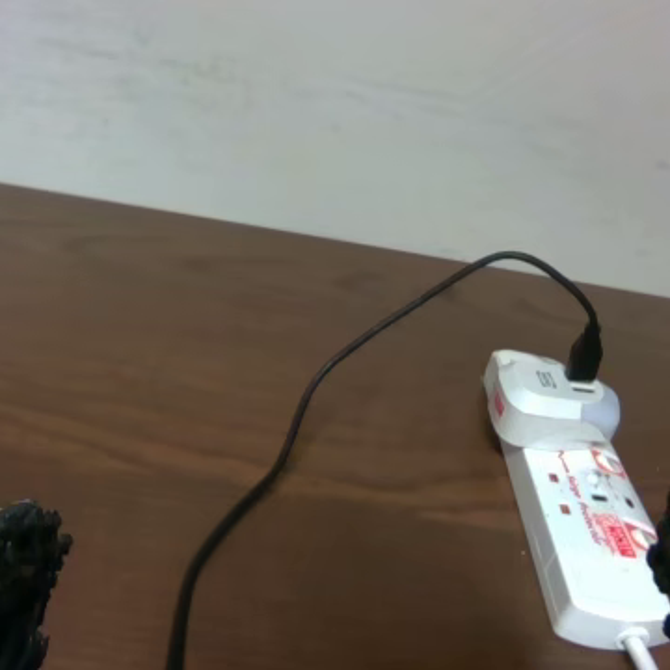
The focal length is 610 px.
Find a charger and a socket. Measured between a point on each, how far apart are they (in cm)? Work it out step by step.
Charger: pixel (585, 352), depth ≈ 34.3 cm
Socket: pixel (589, 542), depth ≈ 29.0 cm
Offset in the image plane ≈ 9.2 cm
Depth offset = 34.3 - 29.0 = 5.3 cm
Straight-line distance = √(offset in the image plane² + depth offset²) = √(9.2² + 5.3²) = 10.6 cm
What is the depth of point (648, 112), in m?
0.544
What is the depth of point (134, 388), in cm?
37.2
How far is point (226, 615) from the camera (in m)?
0.255
